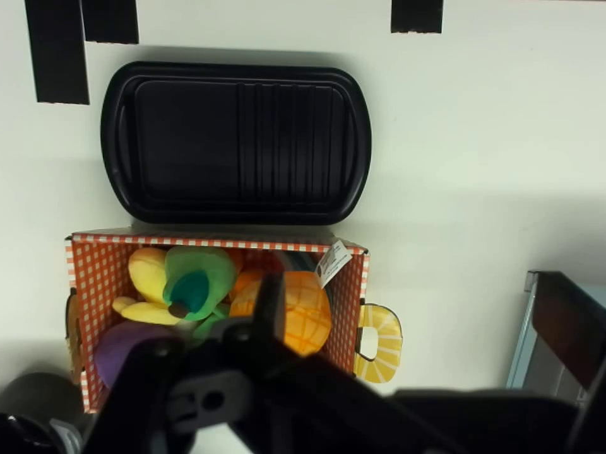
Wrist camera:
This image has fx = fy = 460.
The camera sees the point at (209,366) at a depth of 0.113m.
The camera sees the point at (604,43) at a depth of 0.447m.
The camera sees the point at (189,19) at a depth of 0.440m.
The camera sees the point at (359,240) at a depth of 0.507m.
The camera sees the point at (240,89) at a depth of 0.452m.
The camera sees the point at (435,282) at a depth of 0.523m.
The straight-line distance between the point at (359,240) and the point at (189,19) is 0.277m.
